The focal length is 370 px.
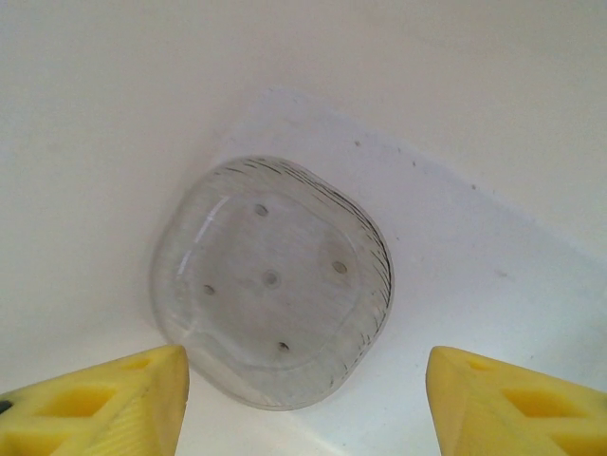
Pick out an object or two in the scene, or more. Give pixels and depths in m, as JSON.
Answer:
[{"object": "bin", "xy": [285, 57], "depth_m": 0.239}]

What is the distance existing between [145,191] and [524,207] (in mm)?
249

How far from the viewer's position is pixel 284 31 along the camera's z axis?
0.784 feet

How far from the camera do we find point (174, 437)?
8.4 centimetres

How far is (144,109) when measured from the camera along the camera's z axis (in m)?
0.264

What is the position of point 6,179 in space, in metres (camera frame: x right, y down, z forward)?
(-0.241, -0.037, 0.294)

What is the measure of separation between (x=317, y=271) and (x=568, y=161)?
6.18 inches

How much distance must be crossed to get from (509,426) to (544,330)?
0.187 meters

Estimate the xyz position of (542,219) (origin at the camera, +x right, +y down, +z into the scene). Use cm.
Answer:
(13.5, -0.3, 21.1)

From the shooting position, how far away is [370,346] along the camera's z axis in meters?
0.232

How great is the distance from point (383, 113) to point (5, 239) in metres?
0.311

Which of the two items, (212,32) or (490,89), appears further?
(212,32)

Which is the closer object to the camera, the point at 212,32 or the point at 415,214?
the point at 415,214

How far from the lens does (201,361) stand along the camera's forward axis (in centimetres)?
25.9

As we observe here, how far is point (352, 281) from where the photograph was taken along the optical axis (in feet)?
0.757

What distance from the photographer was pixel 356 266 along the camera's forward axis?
0.230 meters

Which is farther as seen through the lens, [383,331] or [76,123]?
[76,123]

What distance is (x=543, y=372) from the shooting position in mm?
215
